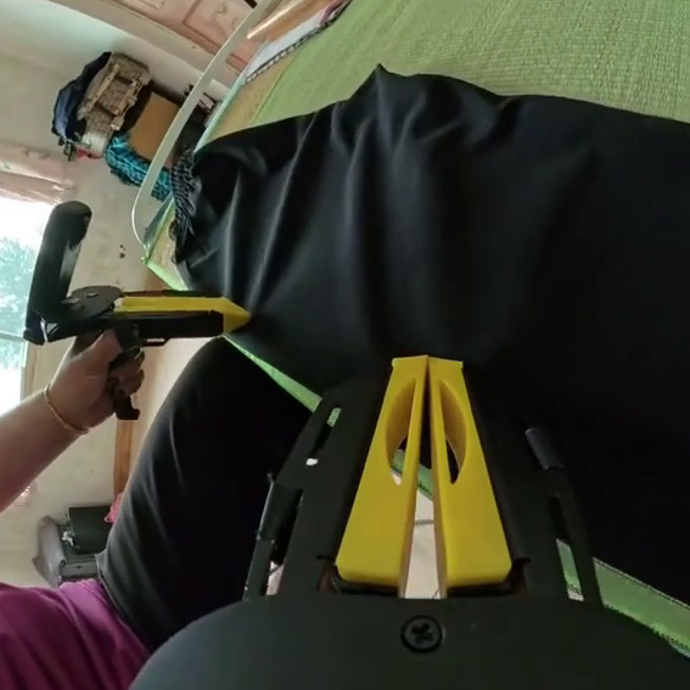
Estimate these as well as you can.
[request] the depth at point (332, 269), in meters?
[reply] 0.359
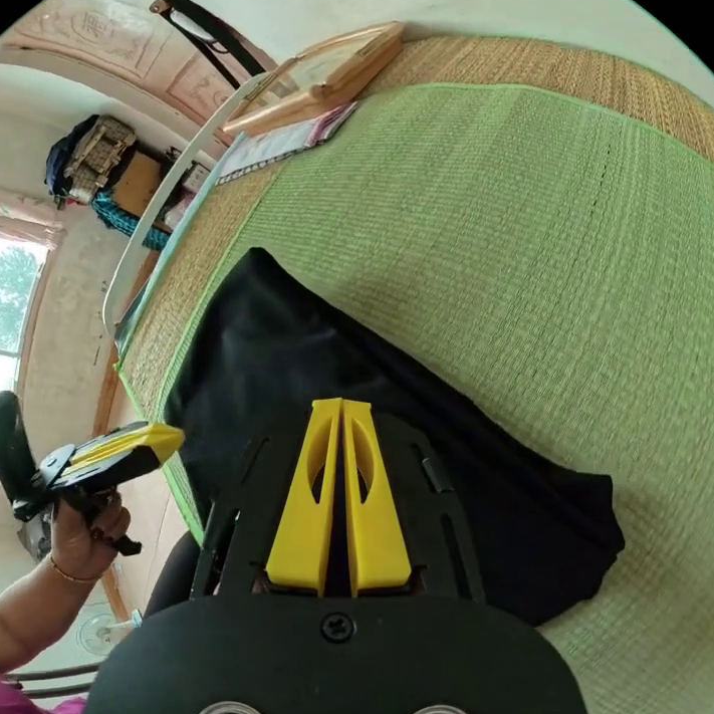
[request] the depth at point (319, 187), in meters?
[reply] 0.461
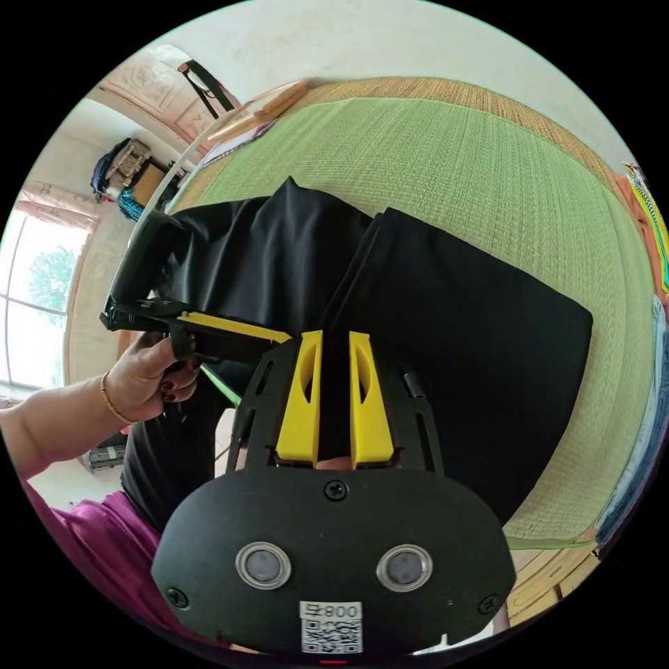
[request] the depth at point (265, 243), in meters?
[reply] 0.319
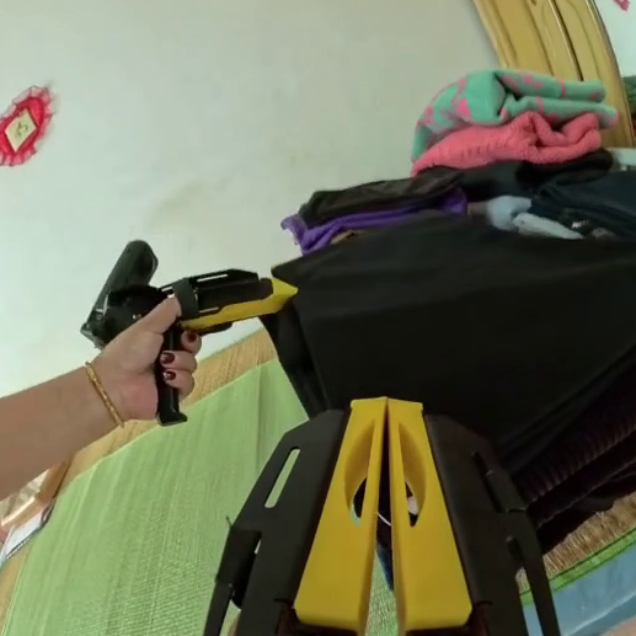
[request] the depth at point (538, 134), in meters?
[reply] 0.533
